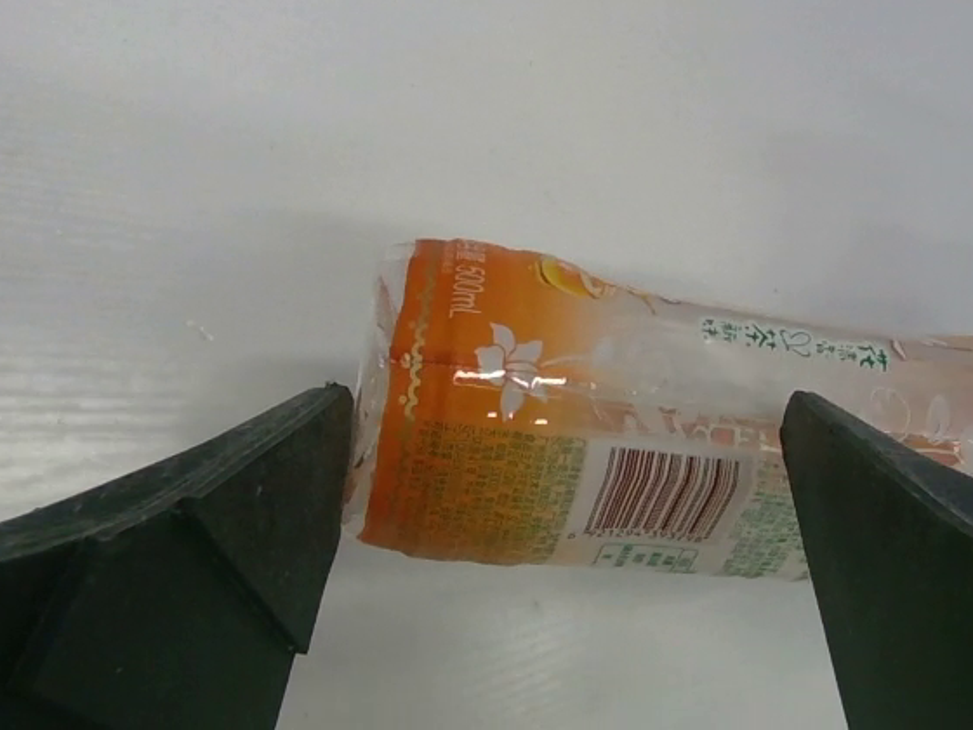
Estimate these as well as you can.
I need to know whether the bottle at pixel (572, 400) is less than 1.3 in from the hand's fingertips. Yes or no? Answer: Yes
